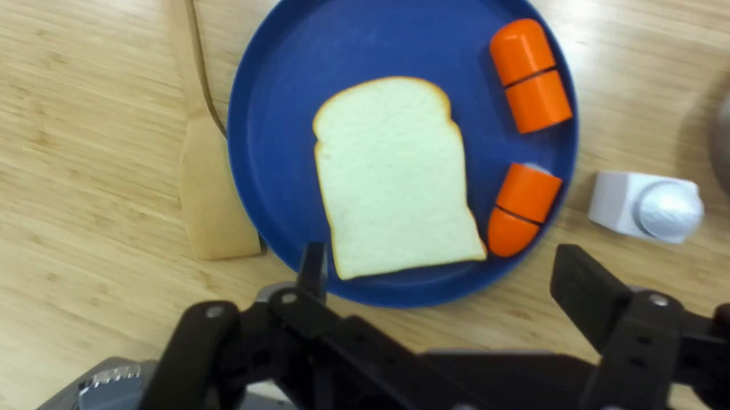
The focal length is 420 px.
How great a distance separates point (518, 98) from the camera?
10.44 inches

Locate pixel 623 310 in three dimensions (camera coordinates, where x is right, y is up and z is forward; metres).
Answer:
(0.075, -0.030, 0.121)

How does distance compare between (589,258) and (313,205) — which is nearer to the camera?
(589,258)

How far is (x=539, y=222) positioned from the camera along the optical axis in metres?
0.272

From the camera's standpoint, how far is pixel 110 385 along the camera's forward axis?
0.248 metres

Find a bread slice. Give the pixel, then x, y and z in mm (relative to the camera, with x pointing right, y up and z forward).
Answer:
[399,181], at (23, 18, 288)

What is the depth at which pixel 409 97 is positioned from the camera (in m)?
0.277

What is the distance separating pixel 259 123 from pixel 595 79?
0.242 meters

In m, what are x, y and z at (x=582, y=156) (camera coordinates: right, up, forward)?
(0.149, 0.035, 0.289)

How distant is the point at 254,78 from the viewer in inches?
12.49

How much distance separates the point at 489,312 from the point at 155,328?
0.963ft

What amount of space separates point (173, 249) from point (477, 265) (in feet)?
0.839

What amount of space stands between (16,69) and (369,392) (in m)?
0.444

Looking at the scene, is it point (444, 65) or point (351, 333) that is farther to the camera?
point (444, 65)

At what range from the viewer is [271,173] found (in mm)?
333

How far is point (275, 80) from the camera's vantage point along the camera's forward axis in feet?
1.041

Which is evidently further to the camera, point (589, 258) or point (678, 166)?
point (678, 166)

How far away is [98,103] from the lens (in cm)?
35.5

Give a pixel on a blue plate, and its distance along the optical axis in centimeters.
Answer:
(365,35), 29.7 centimeters
